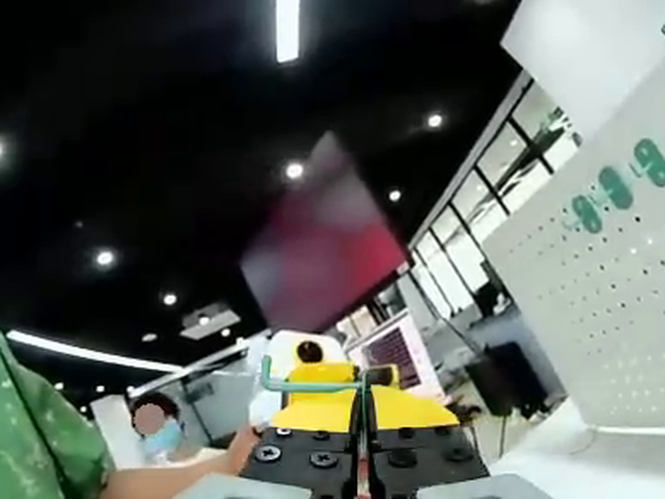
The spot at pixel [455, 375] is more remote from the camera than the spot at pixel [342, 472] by 418.7 cm.
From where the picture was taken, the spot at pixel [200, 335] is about 556.9 cm away.
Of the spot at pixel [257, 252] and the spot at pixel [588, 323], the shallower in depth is the spot at pixel [588, 323].
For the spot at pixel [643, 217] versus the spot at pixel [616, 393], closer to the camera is the spot at pixel [643, 217].
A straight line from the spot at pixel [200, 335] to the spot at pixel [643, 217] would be 604.4 cm long.
